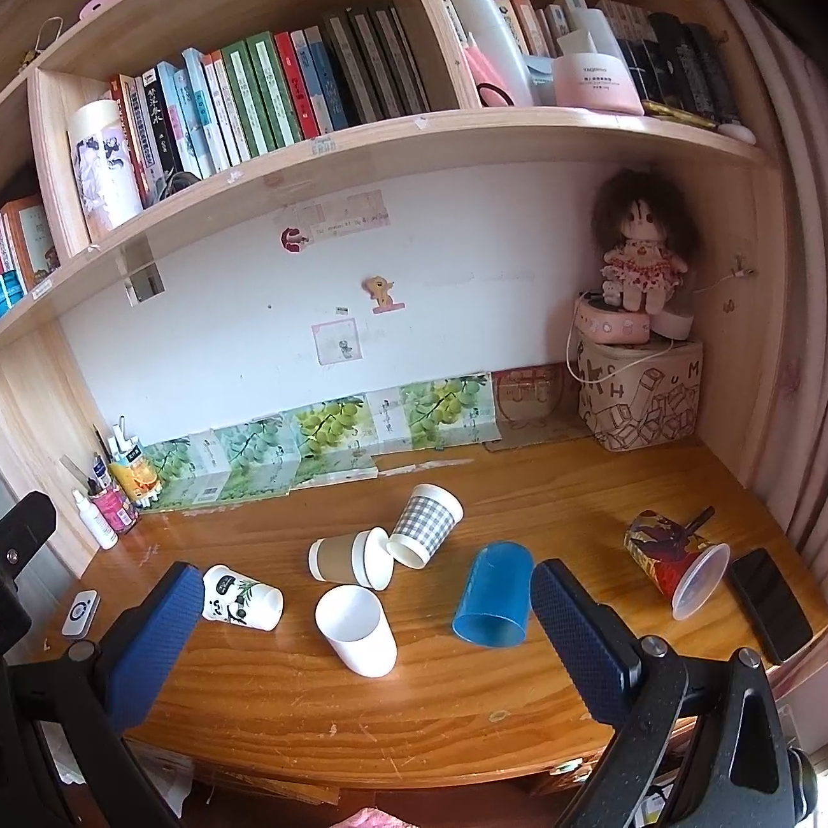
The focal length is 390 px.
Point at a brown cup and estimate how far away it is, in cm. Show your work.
Pixel: (349, 561)
Edge pixels: (309, 570), (393, 556)
Size in the image = sqrt((393 - 309)^2 + (570 - 556)^2) = 85 px
True size ≈ 10.1 cm
Distance from the camera = focal length * true size / size in the image = 390 * 10.1 / 85 = 46.3 cm
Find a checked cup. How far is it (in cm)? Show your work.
Pixel: (425, 524)
Edge pixels: (405, 565), (445, 489)
Size in the image = sqrt((445 - 405)^2 + (565 - 489)^2) = 86 px
True size ≈ 10.3 cm
Distance from the camera = focal length * true size / size in the image = 390 * 10.3 / 86 = 46.7 cm
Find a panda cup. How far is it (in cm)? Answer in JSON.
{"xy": [241, 606], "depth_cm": 40.3}
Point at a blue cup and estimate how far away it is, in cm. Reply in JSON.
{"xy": [492, 602], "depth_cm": 32.9}
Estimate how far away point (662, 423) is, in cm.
49.1
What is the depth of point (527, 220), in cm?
48.4
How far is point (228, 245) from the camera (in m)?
0.53
